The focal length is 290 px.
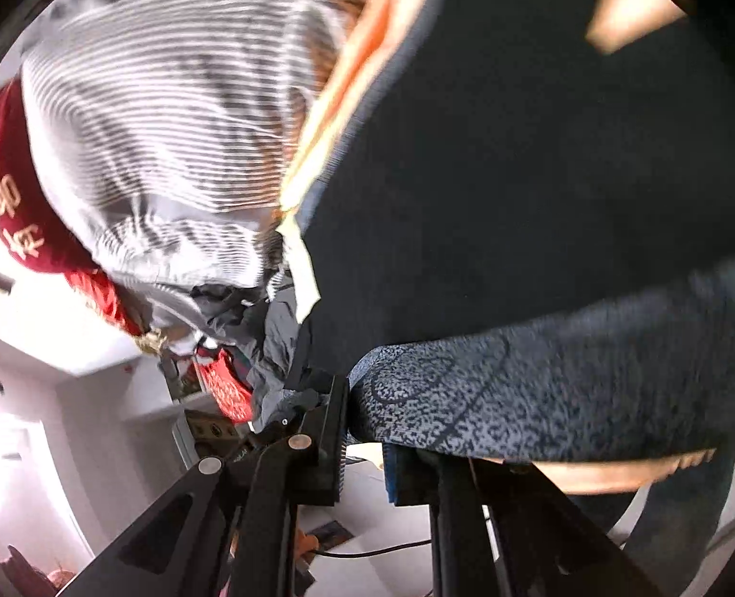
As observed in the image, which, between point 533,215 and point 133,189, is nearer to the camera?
point 533,215

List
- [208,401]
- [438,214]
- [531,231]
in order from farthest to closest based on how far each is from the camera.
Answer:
[208,401] > [438,214] > [531,231]

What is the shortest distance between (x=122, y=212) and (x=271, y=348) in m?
0.505

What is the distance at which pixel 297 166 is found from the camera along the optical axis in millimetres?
404

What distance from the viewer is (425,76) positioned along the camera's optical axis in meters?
0.191

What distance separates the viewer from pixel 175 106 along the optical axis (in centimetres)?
26.4

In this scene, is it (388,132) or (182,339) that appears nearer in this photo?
(388,132)

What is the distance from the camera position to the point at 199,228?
49.5cm

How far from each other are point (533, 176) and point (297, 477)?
175mm

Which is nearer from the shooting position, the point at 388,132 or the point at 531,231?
the point at 531,231

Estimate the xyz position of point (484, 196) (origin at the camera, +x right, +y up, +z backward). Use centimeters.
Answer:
(7.4, 6.5, -16.9)

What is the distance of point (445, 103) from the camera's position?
180 mm

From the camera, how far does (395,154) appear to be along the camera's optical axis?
0.775ft

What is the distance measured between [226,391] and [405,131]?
147.2 cm

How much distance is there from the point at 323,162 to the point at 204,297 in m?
0.547

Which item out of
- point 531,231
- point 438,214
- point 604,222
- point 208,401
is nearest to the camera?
point 604,222

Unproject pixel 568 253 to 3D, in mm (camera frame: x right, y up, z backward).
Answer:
(104, 24, -127)

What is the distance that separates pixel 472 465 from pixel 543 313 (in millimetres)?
113

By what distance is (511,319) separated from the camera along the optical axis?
0.541 feet

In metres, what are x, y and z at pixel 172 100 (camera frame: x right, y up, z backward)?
(-0.249, 0.261, -0.254)

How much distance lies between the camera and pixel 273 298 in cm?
76.1

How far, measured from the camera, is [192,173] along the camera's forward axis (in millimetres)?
377

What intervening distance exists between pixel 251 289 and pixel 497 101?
736 millimetres
